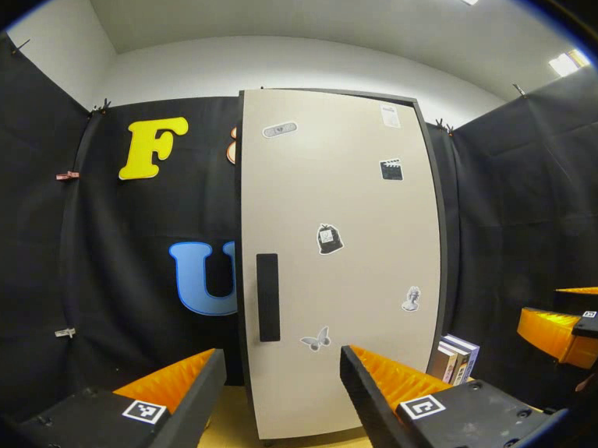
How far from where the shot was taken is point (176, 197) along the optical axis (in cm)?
85.5

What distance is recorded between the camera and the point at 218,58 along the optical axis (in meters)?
1.034

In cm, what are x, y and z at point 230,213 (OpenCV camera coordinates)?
(-25.0, -4.6, 88.7)

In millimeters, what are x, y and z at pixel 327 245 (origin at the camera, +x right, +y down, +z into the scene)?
(48, 42, 421)

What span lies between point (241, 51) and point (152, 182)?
3.279 feet

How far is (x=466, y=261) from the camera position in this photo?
3.680ft

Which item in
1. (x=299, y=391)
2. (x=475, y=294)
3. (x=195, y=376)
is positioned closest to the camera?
(x=195, y=376)

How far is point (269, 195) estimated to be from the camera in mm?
428

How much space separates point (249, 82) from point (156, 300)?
46.99 inches

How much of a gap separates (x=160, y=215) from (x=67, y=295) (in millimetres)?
563

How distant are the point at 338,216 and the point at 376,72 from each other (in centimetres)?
136.5

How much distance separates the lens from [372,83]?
117.8cm

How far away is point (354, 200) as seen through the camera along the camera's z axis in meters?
0.435

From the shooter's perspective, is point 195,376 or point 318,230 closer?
point 195,376

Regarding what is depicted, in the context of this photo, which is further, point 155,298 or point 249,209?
point 155,298

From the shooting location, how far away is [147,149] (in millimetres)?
861

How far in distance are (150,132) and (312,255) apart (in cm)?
95.2

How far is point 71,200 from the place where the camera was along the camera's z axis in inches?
27.74

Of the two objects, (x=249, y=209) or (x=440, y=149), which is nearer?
(x=249, y=209)

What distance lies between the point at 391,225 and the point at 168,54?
5.110 ft

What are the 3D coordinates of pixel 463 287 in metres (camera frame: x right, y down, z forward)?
(0.907, 0.379, 1.106)

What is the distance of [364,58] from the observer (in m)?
1.214

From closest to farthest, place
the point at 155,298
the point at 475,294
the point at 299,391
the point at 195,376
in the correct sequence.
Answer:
the point at 195,376, the point at 299,391, the point at 155,298, the point at 475,294
